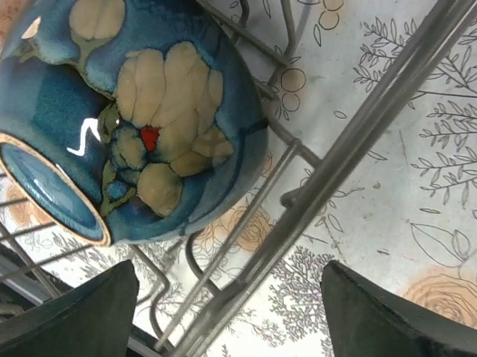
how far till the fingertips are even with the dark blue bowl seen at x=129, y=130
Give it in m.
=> 0.027 meters along the approach axis.
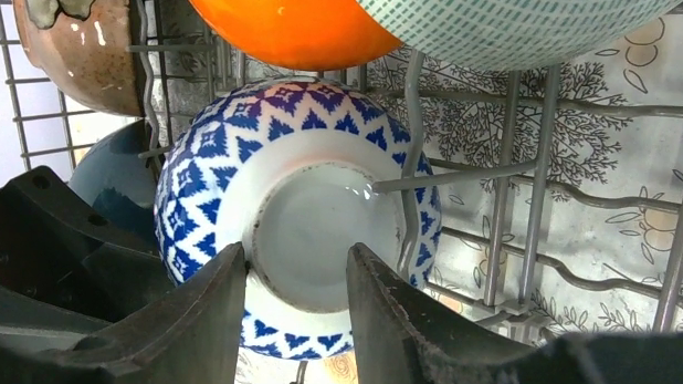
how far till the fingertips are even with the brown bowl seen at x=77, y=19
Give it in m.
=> 0.146 meters along the approach axis.
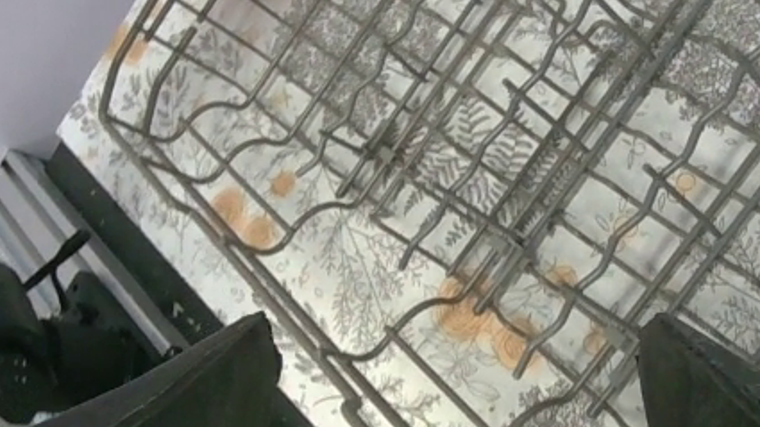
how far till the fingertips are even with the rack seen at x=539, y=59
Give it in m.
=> 0.282 meters along the approach axis.
